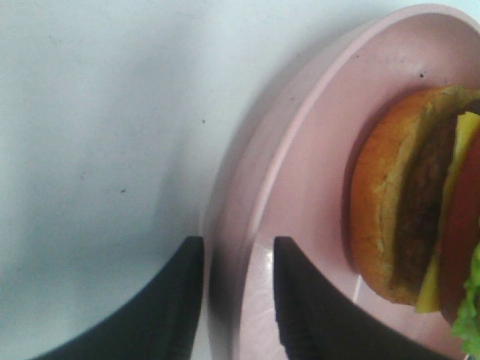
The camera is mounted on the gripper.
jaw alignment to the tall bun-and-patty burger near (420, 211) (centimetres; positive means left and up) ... (-7, +0)
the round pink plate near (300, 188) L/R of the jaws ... right
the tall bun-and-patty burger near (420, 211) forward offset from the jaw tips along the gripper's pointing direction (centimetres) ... 3
